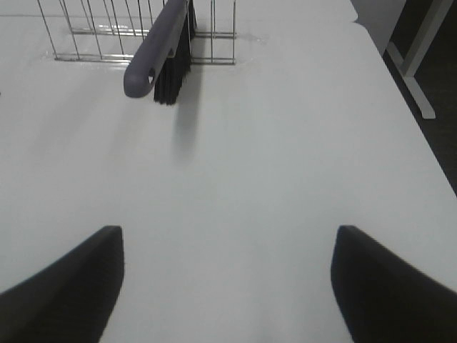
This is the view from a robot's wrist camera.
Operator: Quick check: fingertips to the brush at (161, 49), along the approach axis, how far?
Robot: ~0.33 m.
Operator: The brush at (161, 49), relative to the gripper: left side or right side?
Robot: Left.
